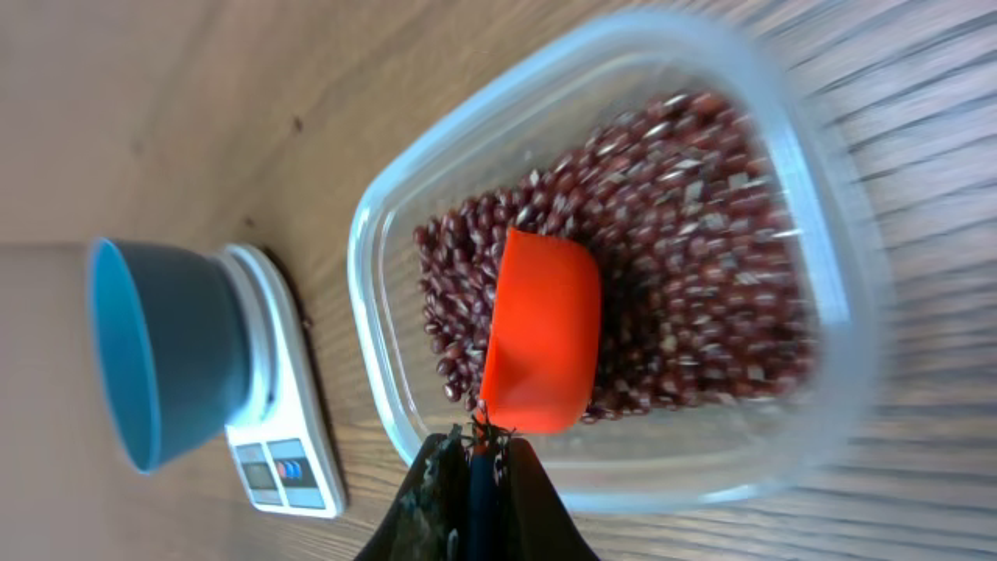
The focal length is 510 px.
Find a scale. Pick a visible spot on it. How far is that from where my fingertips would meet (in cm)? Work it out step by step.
Where the fingertips would meet: pixel (493, 464), depth ≈ 9.5 cm
Scale: pixel (274, 429), depth ≈ 38.3 cm
Forward = object depth - fingertip depth = 38.3 - 9.5 = 28.8 cm
Right of the fingertips ≈ -16.7 cm
Down from the fingertips ≈ 8.0 cm
Total distance = sqrt(forward^2 + right^2 + down^2) = sqrt(28.8^2 + (-16.7)^2 + 8.0^2) = 34.2 cm
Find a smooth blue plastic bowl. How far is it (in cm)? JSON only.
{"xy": [164, 309], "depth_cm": 30.9}
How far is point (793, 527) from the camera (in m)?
0.166
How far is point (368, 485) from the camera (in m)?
0.343
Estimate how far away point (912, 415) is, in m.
0.142
